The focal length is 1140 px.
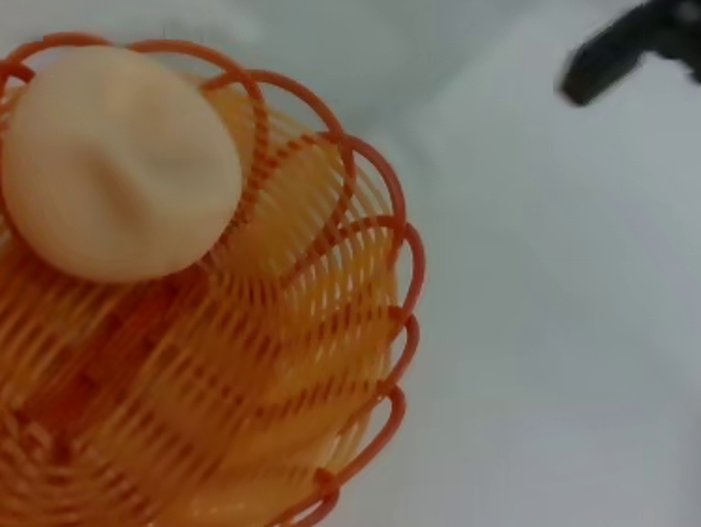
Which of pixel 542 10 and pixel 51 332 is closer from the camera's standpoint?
pixel 51 332

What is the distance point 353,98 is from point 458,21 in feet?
0.27

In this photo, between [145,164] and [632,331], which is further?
[632,331]

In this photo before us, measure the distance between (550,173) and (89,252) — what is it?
22.4 cm

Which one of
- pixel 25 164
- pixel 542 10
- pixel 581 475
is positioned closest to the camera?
pixel 25 164

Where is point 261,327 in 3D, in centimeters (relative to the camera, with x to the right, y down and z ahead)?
(-2.4, 1.7, 30.5)

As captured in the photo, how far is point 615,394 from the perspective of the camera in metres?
0.39

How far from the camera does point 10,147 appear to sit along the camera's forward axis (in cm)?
26.3

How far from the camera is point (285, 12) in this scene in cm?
41.0

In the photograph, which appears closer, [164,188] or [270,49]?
[164,188]

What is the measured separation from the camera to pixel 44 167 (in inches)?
10.22

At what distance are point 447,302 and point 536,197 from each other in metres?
0.07

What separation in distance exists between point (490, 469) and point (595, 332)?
82 millimetres

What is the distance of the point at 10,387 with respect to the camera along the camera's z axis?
262 mm

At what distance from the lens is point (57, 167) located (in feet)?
0.85

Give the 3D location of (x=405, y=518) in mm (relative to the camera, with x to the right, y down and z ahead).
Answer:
(15, 71, 318)

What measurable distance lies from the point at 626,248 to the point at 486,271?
74 millimetres

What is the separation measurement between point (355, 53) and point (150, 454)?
0.20m

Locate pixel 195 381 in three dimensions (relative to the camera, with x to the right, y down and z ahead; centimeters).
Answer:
(-3.9, 3.0, 28.7)

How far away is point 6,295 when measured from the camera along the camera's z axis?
27.3 cm

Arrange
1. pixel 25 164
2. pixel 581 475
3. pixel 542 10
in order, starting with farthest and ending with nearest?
pixel 542 10, pixel 581 475, pixel 25 164

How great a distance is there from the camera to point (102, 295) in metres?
0.29

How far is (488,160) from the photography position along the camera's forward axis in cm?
42.5
